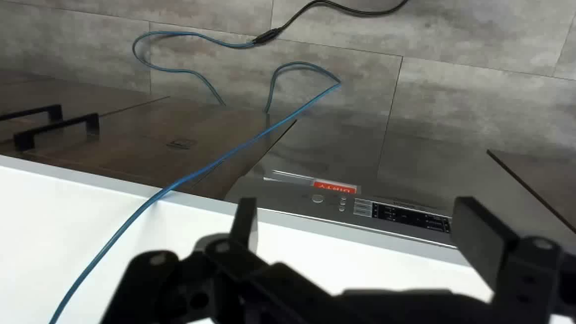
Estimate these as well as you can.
est. distance the surface at column 349, row 300 to the surface at column 30, row 271 (centimetres): 68.2
the surface at column 17, row 15 depth (from camera) (centimetres): 146.8
Euclidean the surface at column 107, row 16–the surface at column 415, row 316 (centimetres): 159.2
the surface at column 107, row 16 depth (centimetres): 138.5
the surface at column 349, row 300 camera range (centimetres): 9.0
